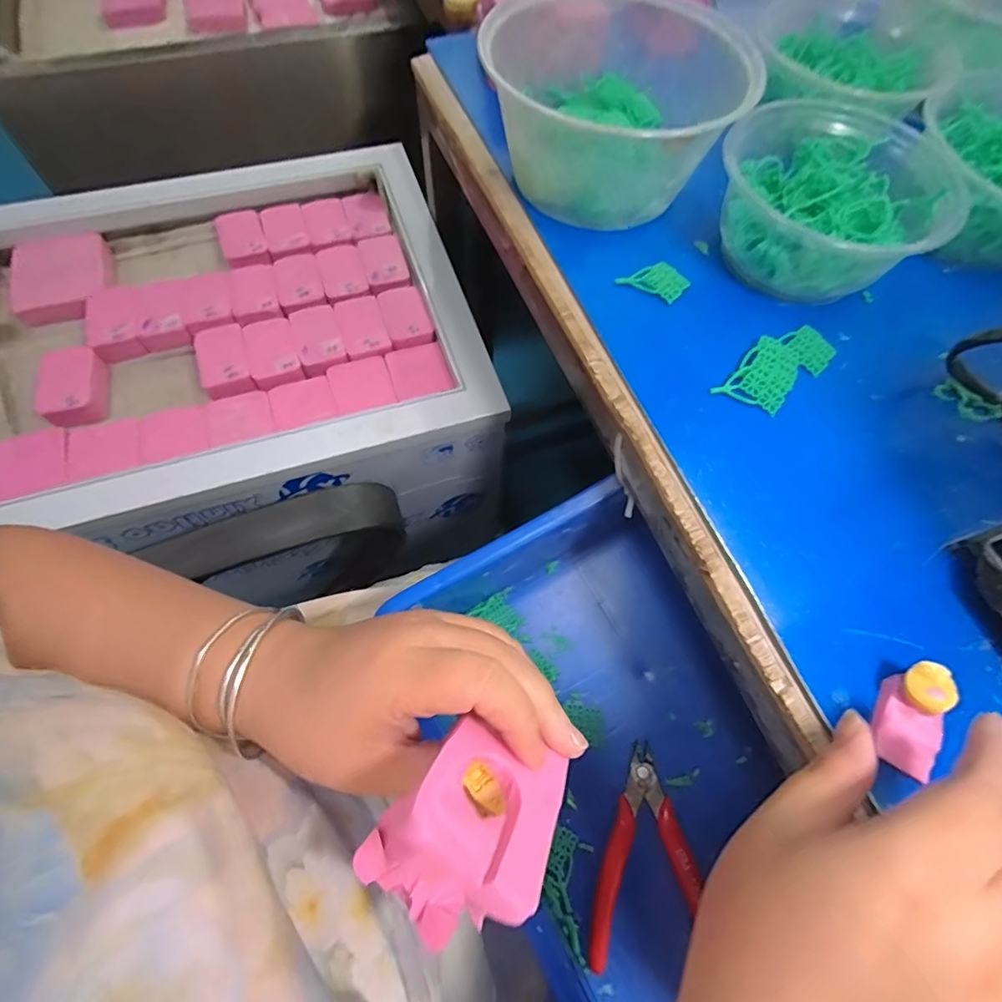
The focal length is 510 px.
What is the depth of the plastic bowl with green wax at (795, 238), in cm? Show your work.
Edges: (722, 200), (970, 200)
Real size ≈ 15.4 cm
Size in pixels = 970 - 722 = 248 px
Depth = focal length * real size / size in pixels = 510 * 15.4 / 248 = 31.7 cm
